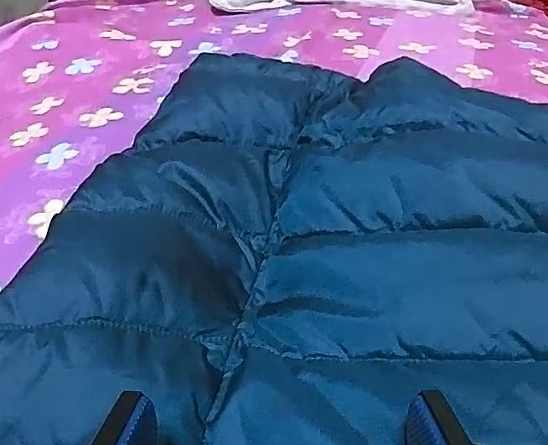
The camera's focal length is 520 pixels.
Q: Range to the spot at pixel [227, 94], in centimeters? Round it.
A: 25 centimeters from the camera.
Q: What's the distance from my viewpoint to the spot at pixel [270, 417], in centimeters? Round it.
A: That's 14 centimeters.
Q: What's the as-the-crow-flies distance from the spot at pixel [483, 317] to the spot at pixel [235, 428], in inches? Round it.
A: About 3 inches.
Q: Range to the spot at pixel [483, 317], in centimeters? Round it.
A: About 15 centimeters from the camera.
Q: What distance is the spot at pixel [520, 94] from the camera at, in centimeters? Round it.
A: 47 centimeters, roughly.
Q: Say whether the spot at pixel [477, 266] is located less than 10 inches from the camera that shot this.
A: yes
